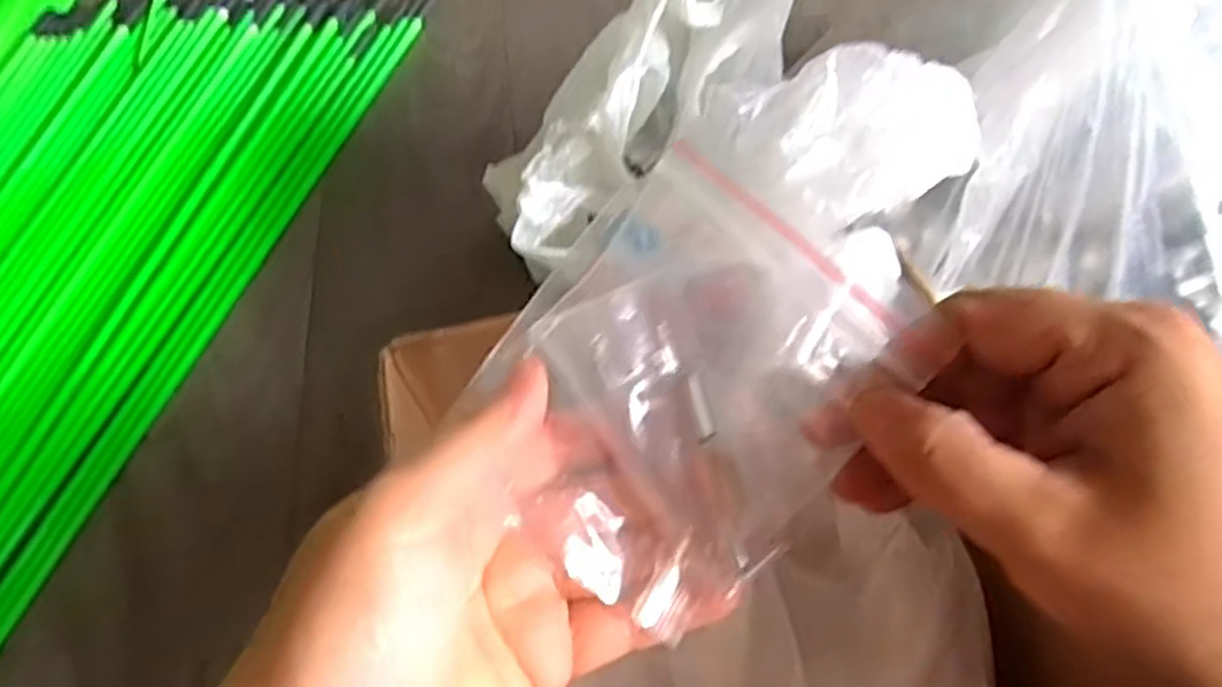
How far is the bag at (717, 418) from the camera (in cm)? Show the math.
Edges: (879, 227), (604, 602)
Actual size ~ 12.8 cm
Size in pixels = sqrt((879 - 604)**2 + (602 - 227)**2) = 465 px
Focal length ~ 840 px
Distance from the camera = focal length * actual size / size in pixels = 840 * 12.8 / 465 = 23.1 cm
